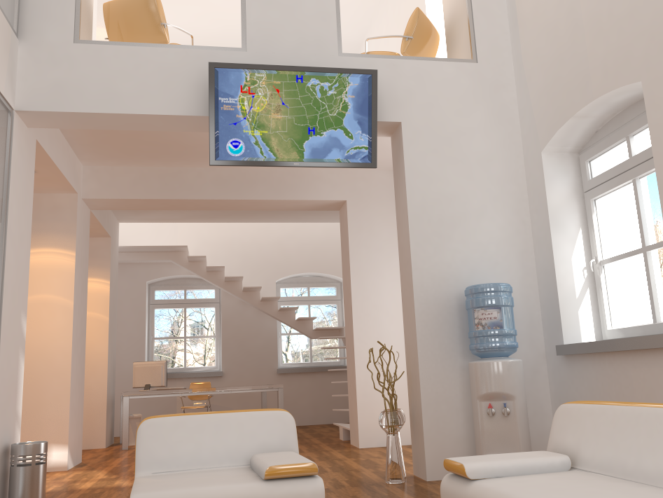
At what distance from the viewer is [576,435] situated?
2974 mm

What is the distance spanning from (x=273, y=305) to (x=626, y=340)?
7.21 meters

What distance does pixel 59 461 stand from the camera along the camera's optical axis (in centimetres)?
646

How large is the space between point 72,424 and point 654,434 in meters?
5.98

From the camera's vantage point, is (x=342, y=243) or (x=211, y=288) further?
(x=211, y=288)

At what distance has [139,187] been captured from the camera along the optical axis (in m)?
7.38

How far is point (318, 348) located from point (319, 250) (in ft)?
8.96

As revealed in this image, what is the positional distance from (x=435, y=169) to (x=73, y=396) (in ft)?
14.9

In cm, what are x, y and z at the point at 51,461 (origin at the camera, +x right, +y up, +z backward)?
(-290, -220, -644)

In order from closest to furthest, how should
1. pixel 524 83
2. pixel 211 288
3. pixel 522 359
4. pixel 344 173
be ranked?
1. pixel 522 359
2. pixel 524 83
3. pixel 344 173
4. pixel 211 288

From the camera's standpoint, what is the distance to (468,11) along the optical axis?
581 centimetres

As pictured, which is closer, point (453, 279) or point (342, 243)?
point (453, 279)

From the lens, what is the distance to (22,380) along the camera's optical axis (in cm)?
501

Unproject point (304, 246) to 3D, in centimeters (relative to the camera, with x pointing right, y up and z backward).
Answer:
(-51, 4, -1165)

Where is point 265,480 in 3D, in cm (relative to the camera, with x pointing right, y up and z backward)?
(-32, -113, -303)

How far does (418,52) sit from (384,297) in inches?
122

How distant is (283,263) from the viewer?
11.5 meters

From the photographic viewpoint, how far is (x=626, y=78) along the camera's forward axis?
13.7ft

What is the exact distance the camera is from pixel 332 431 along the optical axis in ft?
31.2

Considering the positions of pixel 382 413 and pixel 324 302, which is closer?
pixel 382 413

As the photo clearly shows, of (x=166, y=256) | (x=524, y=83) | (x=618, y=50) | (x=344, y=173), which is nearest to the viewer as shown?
(x=618, y=50)

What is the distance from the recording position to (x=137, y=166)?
7417 millimetres

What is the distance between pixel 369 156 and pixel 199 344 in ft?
28.9
